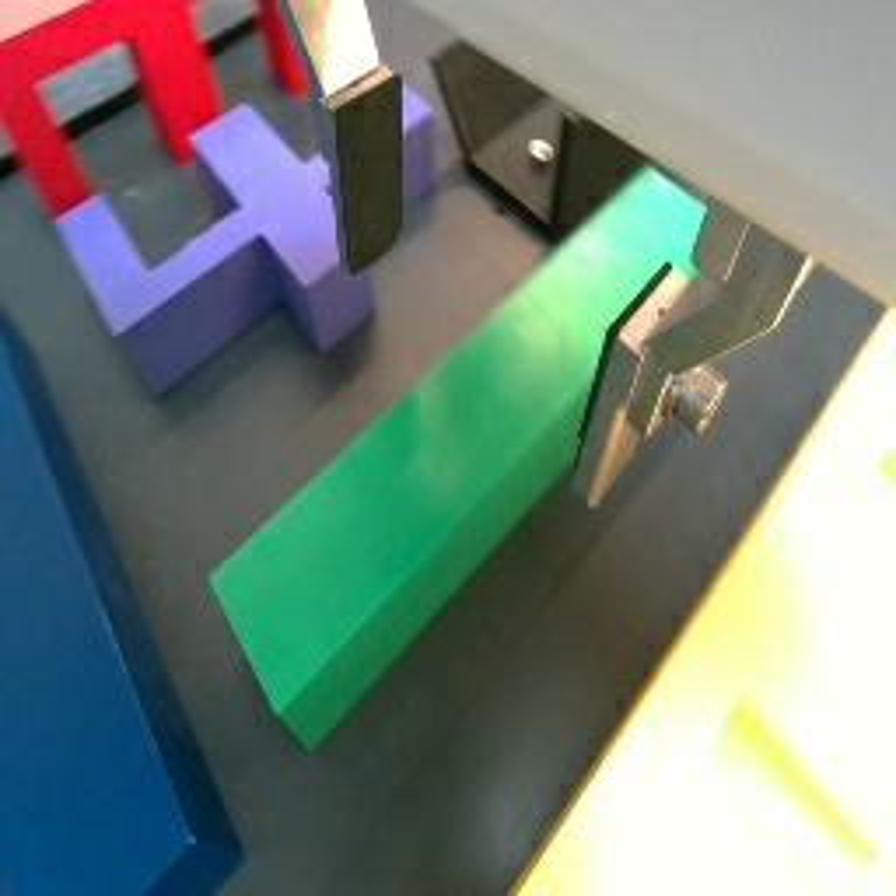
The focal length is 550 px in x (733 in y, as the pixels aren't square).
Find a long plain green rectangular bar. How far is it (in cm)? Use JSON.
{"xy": [330, 589], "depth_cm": 14.9}
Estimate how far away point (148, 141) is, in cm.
30.2
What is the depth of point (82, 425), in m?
0.22
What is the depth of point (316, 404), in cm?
22.2
